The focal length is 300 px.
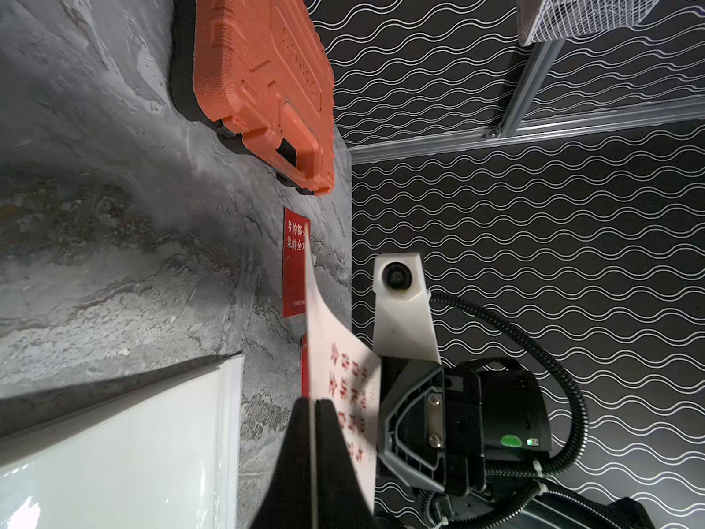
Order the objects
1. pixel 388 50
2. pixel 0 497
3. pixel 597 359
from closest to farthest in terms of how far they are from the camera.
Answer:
pixel 0 497, pixel 388 50, pixel 597 359

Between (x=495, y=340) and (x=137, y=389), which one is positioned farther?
(x=495, y=340)

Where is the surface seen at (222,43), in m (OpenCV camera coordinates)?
(-0.091, -0.145, 0.191)

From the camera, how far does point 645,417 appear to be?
0.688 m

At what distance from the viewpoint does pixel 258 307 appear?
0.334m

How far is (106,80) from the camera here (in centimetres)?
15.9

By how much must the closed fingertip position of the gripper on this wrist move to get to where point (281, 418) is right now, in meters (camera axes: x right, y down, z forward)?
(-0.084, 0.144, 0.294)

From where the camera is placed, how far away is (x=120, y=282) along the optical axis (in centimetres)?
17.0

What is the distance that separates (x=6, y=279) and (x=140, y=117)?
120mm

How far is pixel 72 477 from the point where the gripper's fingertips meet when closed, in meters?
0.134

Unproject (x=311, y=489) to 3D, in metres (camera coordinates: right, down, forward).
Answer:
(-0.009, 0.044, 0.063)

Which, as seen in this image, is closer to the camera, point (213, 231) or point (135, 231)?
point (135, 231)

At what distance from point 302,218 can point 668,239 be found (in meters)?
0.803

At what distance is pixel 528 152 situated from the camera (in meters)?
0.810

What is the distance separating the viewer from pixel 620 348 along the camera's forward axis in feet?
2.332

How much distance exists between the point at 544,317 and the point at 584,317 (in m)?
0.075

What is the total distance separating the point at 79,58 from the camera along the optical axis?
0.144m

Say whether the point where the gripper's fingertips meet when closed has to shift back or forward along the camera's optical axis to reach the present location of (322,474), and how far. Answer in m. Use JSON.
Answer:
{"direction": "back", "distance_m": 0.031}

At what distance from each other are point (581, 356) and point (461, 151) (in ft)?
1.763

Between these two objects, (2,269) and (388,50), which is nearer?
(2,269)

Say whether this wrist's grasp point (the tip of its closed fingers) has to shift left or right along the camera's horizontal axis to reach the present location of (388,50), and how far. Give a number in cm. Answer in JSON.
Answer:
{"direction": "right", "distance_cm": 7.5}

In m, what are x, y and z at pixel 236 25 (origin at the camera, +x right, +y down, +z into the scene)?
(-0.084, -0.162, 0.199)

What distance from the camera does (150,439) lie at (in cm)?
17.6

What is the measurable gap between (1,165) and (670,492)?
104.7 centimetres

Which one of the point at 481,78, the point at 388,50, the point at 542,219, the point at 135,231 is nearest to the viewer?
the point at 135,231

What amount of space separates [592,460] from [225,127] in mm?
897

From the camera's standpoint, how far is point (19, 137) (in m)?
0.120
